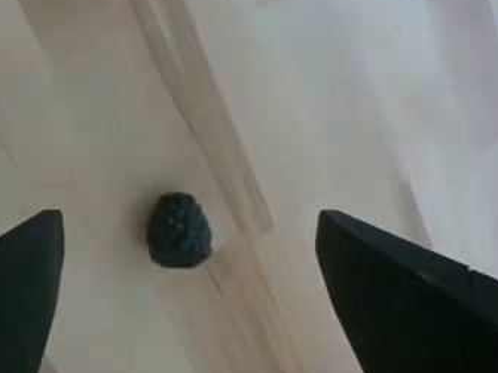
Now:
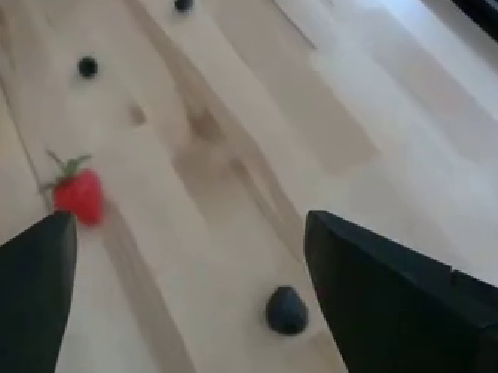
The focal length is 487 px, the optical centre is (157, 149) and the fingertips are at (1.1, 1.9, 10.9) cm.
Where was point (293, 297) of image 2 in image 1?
[192, 213]
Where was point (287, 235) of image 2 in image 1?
[189, 105]
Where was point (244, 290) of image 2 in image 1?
[117, 192]
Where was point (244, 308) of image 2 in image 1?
[114, 223]
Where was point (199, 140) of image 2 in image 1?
out of view
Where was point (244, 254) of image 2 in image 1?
[120, 134]
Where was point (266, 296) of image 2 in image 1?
[150, 203]
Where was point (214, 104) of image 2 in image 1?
out of view
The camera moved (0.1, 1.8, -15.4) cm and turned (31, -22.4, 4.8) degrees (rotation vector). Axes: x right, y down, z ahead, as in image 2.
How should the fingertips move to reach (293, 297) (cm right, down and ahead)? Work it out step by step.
In image 1: (192, 213)
Lens distortion: small
With the camera's turn undone = (192, 213) rotated by (-31, 22.4, -4.8) degrees = (471, 560)
Shift in y = 560 - 297 = 263 px
Pixels from centre = 560 - 149 = 411 px
Depth = (focal length * move down - pixels from centre * move ahead) / shift = (487 * 1.8 - 411 * (-15.4)) / 263 = (876.6 - (-6329.4)) / 263 = 7206 / 263 = 27.4 cm
Right of the camera = (x - centre x) * depth / focal length = (293 - 157) * 27.4 / 487 = 7.7 cm
Down from the camera = (y - centre y) * depth / focal length = (297 - 149) * 27.4 / 487 = 8.3 cm
Offset = (right, down, depth) - fingertips = (7.7, 8.3, 27.4) - (1.1, 1.9, 10.9) = (6.6, 6.4, 16.5) cm
If I closed now, would that point be between the fingertips? no
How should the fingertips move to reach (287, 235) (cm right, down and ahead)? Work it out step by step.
In image 1: (189, 105)
Lens distortion: small
With the camera's turn undone = (189, 105) rotated by (-31, 22.4, -4.8) degrees = (426, 387)
Shift in y = 387 - 235 = 152 px
Pixels from centre = 387 - 149 = 238 px
Depth = (focal length * move down - pixels from centre * move ahead) / shift = (487 * 1.8 - 238 * (-15.4)) / 152 = (876.6 - (-3665.2)) / 152 = 4541.8 / 152 = 29.9 cm
Right of the camera = (x - centre x) * depth / focal length = (287 - 157) * 29.9 / 487 = 8.0 cm
Down from the camera = (y - centre y) * depth / focal length = (235 - 149) * 29.9 / 487 = 5.3 cm
Offset = (right, down, depth) - fingertips = (8.0, 5.3, 29.9) - (1.1, 1.9, 10.9) = (6.9, 3.4, 19.0) cm
If I closed now, would that point be between the fingertips? no
